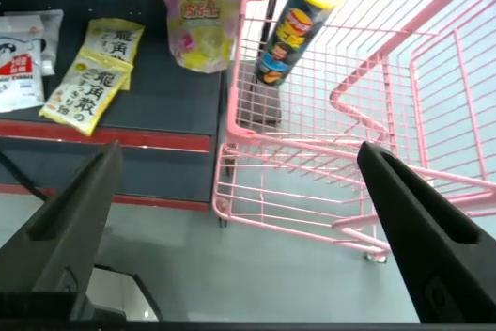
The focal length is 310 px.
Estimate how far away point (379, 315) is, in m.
1.036
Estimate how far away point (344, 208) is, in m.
1.115
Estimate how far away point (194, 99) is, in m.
0.698
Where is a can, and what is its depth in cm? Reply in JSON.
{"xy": [308, 7], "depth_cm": 43.3}
